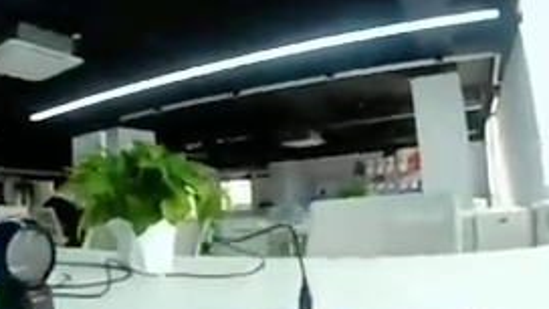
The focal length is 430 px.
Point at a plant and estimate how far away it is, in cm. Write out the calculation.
Position in the image: (146, 184)
Edge pixels: (81, 199), (213, 174)
Span in the image = √((213 − 81)² + (199 − 174)²) = 134 px
Real span ≈ 31.5 cm
Depth = focal length × real span ÷ span in the image = 430 × 31.5 ÷ 134 = 101.1 cm
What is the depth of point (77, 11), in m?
3.45
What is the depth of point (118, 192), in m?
0.92
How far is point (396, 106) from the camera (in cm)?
545.2
